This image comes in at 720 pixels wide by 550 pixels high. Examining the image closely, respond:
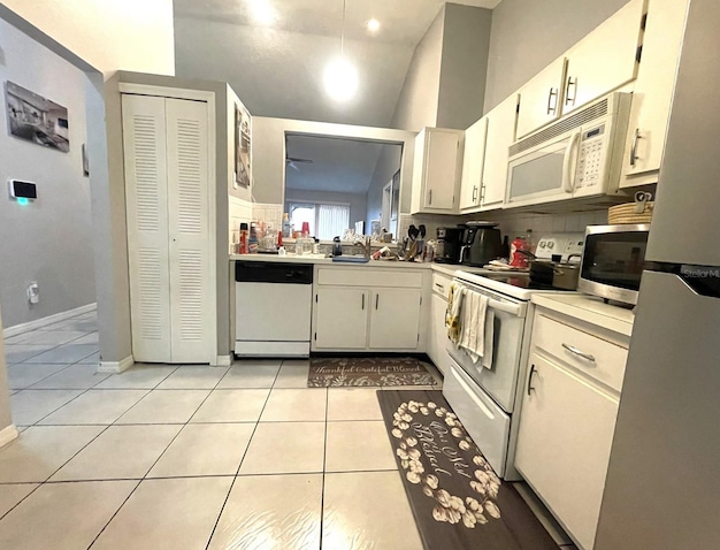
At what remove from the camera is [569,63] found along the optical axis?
151 cm

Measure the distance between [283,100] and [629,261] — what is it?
469cm

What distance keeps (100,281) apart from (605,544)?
9.40 ft

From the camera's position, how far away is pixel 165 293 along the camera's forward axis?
7.63 feet

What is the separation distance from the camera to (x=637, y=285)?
1044mm

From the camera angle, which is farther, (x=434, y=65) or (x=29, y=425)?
(x=434, y=65)

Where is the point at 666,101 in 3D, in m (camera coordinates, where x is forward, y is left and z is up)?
(1.05, -1.06, 0.60)

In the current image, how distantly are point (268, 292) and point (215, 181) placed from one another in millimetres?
928

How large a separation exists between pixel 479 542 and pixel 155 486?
1.32 m

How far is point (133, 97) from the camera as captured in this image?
212 centimetres

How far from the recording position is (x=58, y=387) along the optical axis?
2.04m

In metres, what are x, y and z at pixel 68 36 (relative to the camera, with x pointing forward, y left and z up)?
(1.70, 1.63, 1.34)

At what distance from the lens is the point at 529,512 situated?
4.19 ft

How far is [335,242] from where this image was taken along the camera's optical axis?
3.03m

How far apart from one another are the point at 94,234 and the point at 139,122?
0.84m

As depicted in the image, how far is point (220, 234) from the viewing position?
7.61 ft

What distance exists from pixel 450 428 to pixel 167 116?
2792 millimetres

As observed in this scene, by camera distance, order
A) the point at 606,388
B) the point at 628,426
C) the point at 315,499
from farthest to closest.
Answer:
the point at 315,499 > the point at 606,388 > the point at 628,426

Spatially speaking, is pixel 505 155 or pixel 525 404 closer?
pixel 525 404

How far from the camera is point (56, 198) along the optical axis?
10.6 feet

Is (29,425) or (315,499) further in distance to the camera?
(29,425)

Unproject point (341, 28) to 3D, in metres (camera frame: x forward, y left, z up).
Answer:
(3.24, 0.20, 2.62)

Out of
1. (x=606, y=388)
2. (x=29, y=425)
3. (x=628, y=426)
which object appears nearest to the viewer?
(x=628, y=426)
